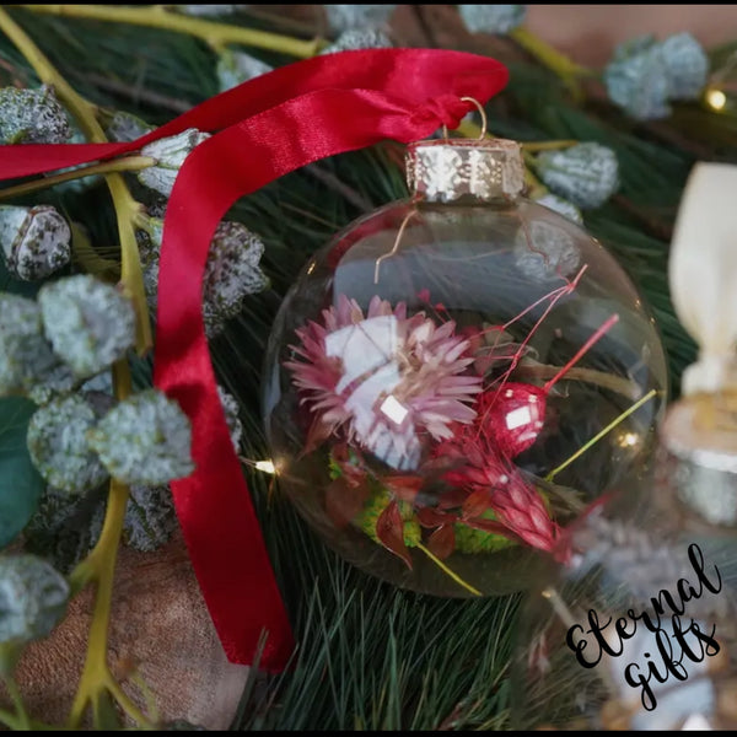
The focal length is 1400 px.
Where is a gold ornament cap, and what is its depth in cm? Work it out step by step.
Location: (464, 170)
Edge pixels: (407, 170), (523, 170)
Apparent span = 523 - 407 = 116 px
Actual span ≈ 2.4 cm
Depth = focal length * actual span / apparent span = 1400 * 2.4 / 116 = 29.0 cm
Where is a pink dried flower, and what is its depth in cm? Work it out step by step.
Location: (383, 378)
Edge pixels: (292, 347), (474, 410)
Apparent span = sqrt((474 - 292)^2 + (410 - 347)^2) = 193 px
Actual span ≈ 3.8 cm
Depth = focal length * actual span / apparent span = 1400 * 3.8 / 193 = 27.6 cm
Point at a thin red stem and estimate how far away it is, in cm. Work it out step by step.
Location: (582, 350)
Edge pixels: (543, 391), (618, 315)
Apparent span = sqrt((618 - 543)^2 + (391 - 315)^2) = 107 px
Actual span ≈ 2.2 cm
Depth = focal length * actual span / apparent span = 1400 * 2.2 / 107 = 28.8 cm
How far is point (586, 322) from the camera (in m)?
0.286
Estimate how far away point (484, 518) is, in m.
0.287
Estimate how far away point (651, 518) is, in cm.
25.5
